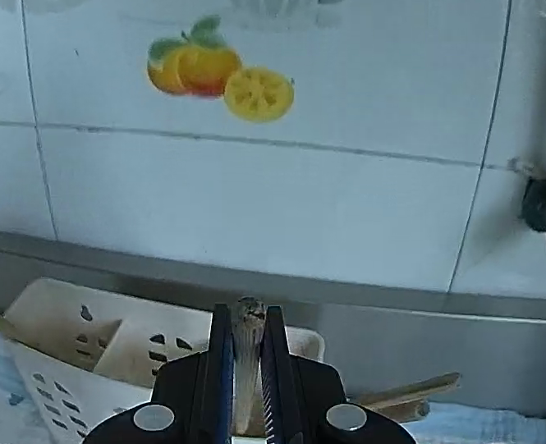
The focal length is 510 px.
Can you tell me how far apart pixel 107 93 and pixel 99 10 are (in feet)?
0.20

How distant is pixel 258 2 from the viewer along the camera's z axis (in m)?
0.29

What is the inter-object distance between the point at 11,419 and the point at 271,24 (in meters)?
0.38

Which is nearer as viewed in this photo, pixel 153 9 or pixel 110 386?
pixel 110 386

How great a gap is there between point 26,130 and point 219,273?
0.19 m

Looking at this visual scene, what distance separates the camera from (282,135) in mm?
337

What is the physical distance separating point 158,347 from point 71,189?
0.15 metres

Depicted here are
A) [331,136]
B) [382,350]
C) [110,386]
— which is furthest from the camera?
[382,350]

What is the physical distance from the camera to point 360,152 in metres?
0.34

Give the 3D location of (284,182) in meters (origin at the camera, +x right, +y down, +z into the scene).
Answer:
(0.008, -0.028, 0.355)

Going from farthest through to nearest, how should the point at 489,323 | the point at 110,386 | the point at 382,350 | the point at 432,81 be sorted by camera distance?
the point at 382,350, the point at 489,323, the point at 432,81, the point at 110,386

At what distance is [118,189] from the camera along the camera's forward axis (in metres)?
0.38

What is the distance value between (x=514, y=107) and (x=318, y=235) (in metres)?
0.17

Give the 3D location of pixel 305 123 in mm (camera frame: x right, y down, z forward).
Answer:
(22, -65, 330)

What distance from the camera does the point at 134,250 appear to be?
0.41 meters

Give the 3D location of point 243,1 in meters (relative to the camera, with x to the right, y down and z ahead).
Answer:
(-0.017, -0.137, 0.293)

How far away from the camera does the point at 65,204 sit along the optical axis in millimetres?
397

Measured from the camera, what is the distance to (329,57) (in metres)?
0.30

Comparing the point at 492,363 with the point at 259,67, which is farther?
the point at 492,363

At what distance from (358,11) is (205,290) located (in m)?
0.23

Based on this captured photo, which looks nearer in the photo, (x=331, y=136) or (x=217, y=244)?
(x=331, y=136)

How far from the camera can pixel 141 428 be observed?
0.246 ft

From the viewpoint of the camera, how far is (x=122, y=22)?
1.016 ft
